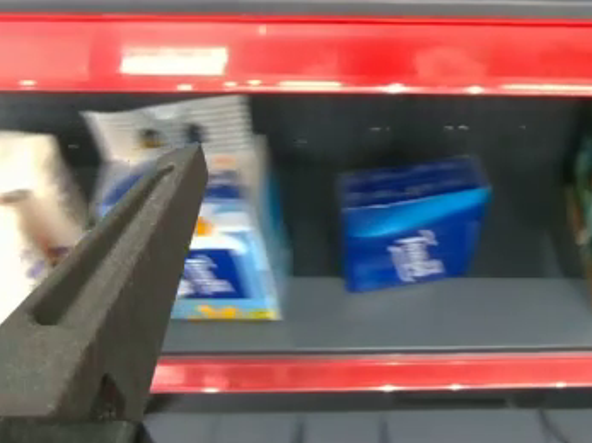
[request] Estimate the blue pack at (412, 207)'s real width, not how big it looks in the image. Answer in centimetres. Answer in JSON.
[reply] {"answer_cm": 14.6}
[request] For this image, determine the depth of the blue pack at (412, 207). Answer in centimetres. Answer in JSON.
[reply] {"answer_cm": 55.2}
